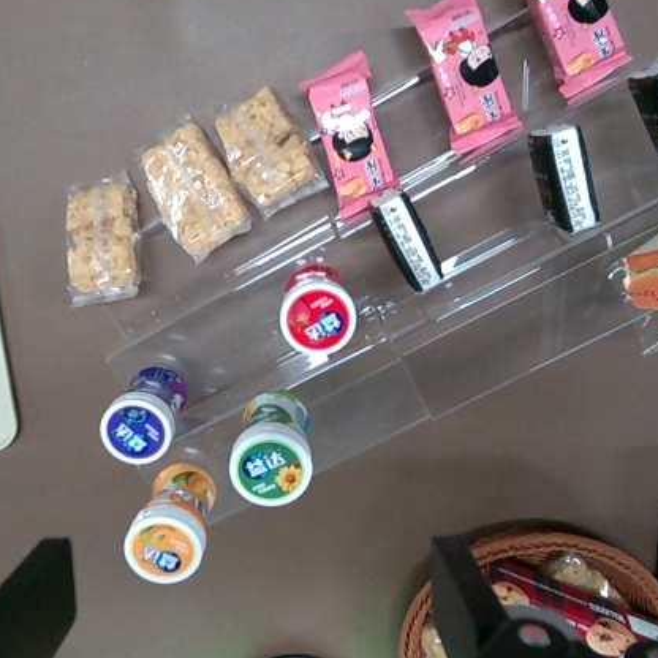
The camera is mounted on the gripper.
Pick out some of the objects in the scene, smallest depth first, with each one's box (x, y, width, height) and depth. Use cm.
1. white plastic bottle: [229, 392, 84, 114]; 40.5 cm
2. black snack bar: [528, 125, 71, 109]; 42.9 cm
3. black snack bar: [372, 188, 71, 103]; 44.2 cm
4. white plastic bottle: [100, 367, 88, 98]; 46.4 cm
5. pink snack package: [301, 52, 98, 166]; 49.4 cm
6. packaged rice cracker: [215, 87, 112, 131]; 52.9 cm
7. packaged rice cracker: [141, 119, 110, 145]; 54.4 cm

